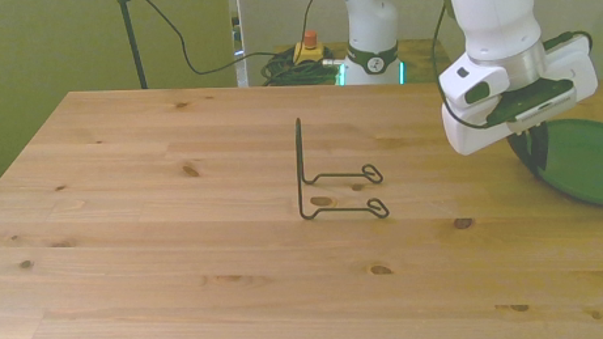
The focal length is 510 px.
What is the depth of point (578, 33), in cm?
62.9
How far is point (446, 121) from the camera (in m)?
0.657
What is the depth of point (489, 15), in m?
0.560
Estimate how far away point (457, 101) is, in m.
0.616
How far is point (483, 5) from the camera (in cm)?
55.7
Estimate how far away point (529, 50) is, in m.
0.583
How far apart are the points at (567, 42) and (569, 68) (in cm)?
3.3
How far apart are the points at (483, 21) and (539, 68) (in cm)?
9.8
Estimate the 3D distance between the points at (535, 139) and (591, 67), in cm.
11.3
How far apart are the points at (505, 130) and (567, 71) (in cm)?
10.2
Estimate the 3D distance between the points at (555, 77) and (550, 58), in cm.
2.6
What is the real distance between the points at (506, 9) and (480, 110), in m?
0.140
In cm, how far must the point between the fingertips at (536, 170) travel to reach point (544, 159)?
2.9
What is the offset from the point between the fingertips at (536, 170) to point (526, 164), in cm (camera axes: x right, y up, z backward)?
-2.4, 1.1, 2.1
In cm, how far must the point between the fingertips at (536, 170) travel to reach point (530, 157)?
4.0
